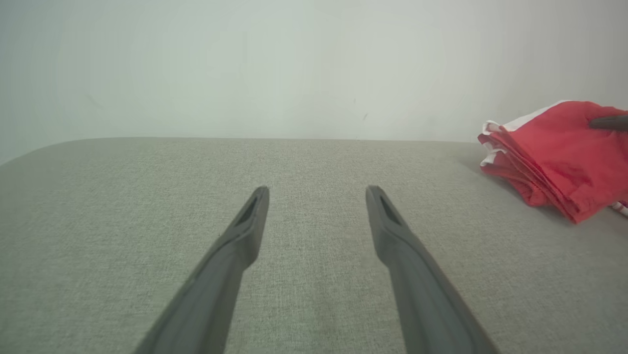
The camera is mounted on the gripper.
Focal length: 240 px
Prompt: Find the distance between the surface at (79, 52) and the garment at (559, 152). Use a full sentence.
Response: As the crow flies, the surface at (79, 52) to the garment at (559, 152) is 79.8 centimeters.

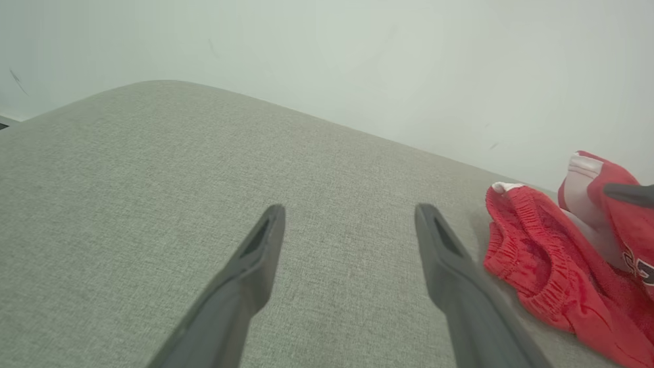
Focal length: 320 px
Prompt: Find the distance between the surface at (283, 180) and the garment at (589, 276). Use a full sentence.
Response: As the crow flies, the surface at (283, 180) to the garment at (589, 276) is 27.2 centimeters.

